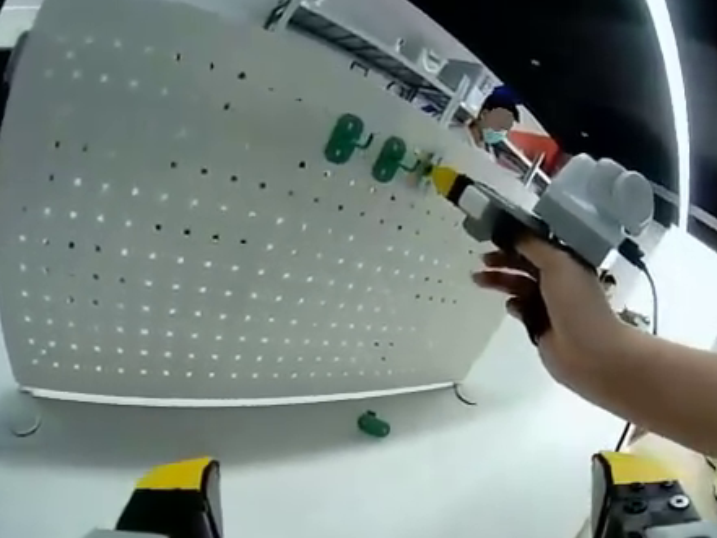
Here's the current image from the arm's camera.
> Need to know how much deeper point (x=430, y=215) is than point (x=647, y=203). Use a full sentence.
Point (x=430, y=215) sits deeper in the scene than point (x=647, y=203), by 20 centimetres.
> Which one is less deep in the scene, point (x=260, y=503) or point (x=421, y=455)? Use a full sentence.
Between point (x=260, y=503) and point (x=421, y=455), the one closer to the camera is point (x=260, y=503).
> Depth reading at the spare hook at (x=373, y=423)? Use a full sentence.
The range from the camera to the spare hook at (x=373, y=423) is 41 centimetres.
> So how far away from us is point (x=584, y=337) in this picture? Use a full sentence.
The camera sees point (x=584, y=337) at a depth of 19 centimetres.
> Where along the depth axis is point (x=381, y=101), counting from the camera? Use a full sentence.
The distance between the lens and point (x=381, y=101) is 28 centimetres.
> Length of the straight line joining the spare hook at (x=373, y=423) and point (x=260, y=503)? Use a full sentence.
A straight line from the spare hook at (x=373, y=423) to point (x=260, y=503) would be 19 centimetres long.
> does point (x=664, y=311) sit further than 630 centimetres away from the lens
No
